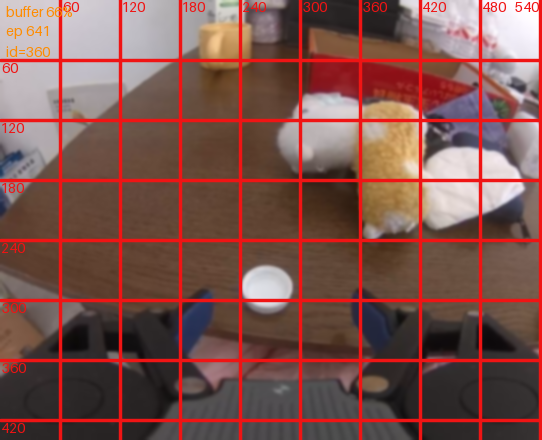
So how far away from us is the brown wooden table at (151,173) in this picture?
That's 11 inches.
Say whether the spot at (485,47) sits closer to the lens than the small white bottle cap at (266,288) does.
No
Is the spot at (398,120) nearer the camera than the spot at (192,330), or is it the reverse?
The spot at (192,330) is closer to the camera.
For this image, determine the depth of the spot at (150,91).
17 inches, roughly.
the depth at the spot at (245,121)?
Depth: 14 inches.
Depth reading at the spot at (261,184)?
About 10 inches.
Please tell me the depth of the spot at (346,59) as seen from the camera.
That's 14 inches.
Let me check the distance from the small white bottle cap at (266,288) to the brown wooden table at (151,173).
~7 inches
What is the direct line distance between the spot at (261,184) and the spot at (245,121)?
Close to 5 inches.
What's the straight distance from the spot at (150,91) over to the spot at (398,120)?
That's roughly 15 inches.
